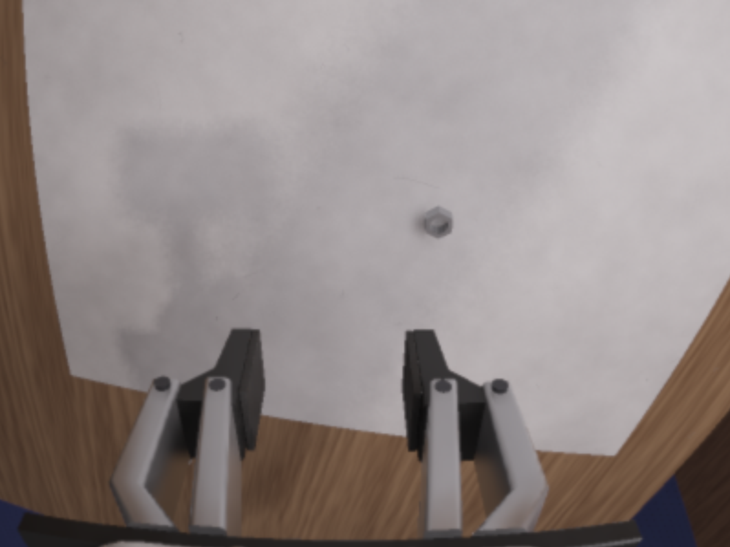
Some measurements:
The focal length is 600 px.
**distance from the spot at (516, 74) to the nut near (432, 216)? Roughly is fine.**
77 mm

**What distance is the spot at (699, 352) from the camera at? Roughly is fine.**
336 mm

**how much further is the spot at (213, 352) than the nut near (432, 216) from the cam
Roughly is fine.**
69 mm

**What depth would a depth sensor at the camera report for the spot at (39, 147)? Roughly is fine.**
270 mm

**Find the distance between the spot at (516, 74) and the camera. Roughly is fine.**
242 mm

**The spot at (633, 143) and the spot at (63, 487): which of them is farther from the lens?**
the spot at (63, 487)

**Please tell me the depth of the spot at (322, 394) as seen from the camera. Roughly is fine.**
363 mm

